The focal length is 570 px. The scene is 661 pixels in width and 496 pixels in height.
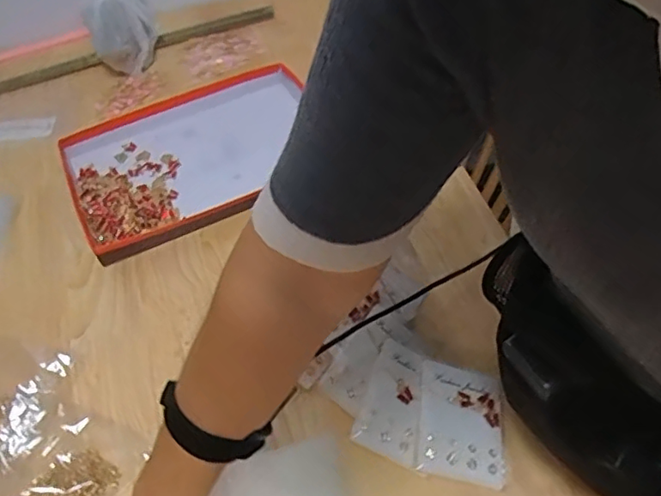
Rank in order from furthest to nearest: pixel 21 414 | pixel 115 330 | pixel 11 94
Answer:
pixel 11 94, pixel 115 330, pixel 21 414

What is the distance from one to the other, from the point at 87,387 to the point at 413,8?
19.86 inches

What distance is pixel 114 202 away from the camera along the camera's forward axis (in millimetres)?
716

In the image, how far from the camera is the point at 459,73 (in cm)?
25.4

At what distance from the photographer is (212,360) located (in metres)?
0.36

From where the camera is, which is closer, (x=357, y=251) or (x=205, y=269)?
(x=357, y=251)

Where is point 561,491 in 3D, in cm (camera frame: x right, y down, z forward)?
(20.4, 21.5, 50.3)

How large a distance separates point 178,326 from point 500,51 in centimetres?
46.8

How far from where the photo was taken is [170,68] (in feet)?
2.93

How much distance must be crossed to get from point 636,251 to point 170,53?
824 mm

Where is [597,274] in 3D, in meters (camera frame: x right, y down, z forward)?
(0.137, 0.013, 0.292)

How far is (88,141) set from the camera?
30.38 inches

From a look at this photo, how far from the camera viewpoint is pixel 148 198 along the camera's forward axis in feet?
2.35

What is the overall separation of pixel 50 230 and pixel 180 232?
0.554 ft

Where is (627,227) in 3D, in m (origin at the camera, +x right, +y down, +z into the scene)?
(0.136, -0.009, 0.262)

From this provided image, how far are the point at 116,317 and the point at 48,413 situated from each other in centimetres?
12.3

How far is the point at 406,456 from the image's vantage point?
0.51 meters

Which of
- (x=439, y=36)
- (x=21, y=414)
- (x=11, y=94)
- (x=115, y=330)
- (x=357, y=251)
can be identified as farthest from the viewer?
(x=11, y=94)

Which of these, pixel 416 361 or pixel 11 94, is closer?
pixel 416 361

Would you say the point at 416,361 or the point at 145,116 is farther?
the point at 145,116

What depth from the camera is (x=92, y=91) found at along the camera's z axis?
2.826ft

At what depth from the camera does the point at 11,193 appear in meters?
0.75

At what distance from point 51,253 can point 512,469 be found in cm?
56.8
